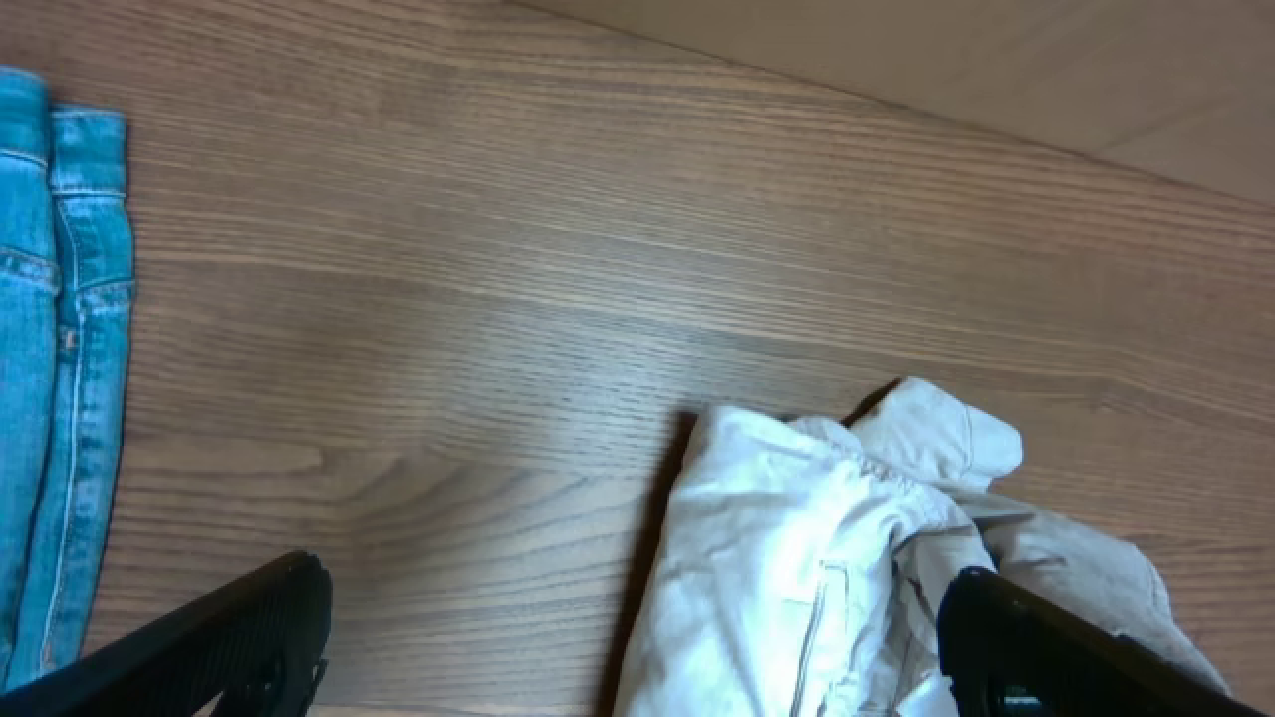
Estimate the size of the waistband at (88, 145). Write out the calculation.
Actual size: about 4.1 cm
Edge pixels: (87, 195), (89, 107)
Apparent size = sqrt((89 - 87)^2 + (195 - 107)^2) = 88 px
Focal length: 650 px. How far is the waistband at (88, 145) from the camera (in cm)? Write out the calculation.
Depth = focal length * actual size / apparent size = 650 * 4.1 / 88 = 30.3 cm
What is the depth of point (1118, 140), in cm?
42.0
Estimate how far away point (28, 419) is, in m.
0.277
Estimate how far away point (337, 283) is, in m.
0.329
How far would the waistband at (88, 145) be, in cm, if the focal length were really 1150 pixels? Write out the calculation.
Depth = focal length * actual size / apparent size = 1150 * 4.1 / 88 = 53.6 cm
